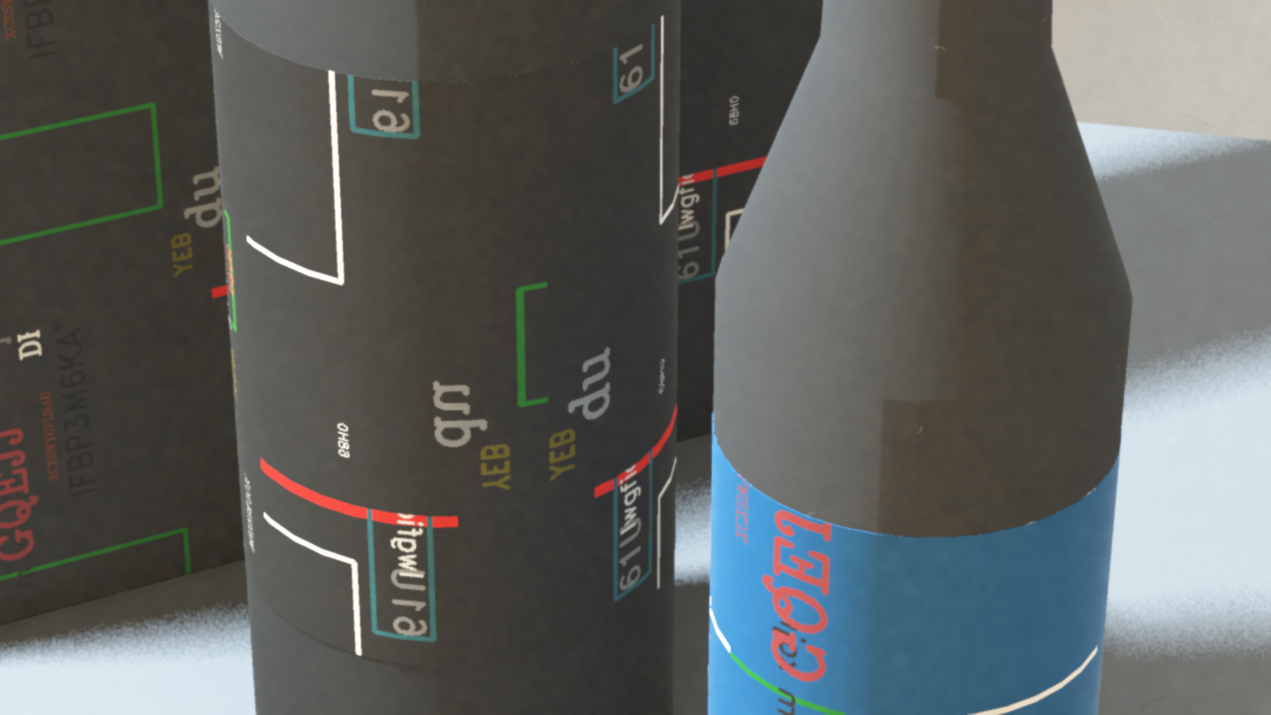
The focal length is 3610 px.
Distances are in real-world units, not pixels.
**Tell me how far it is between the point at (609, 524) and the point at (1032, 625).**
105 millimetres

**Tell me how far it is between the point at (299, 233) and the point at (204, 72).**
85 millimetres

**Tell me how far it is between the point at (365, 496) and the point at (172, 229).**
91 millimetres

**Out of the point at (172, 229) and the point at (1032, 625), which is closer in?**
The point at (1032, 625)

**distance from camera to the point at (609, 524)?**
604 millimetres

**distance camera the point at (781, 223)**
501 millimetres

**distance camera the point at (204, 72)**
646 millimetres

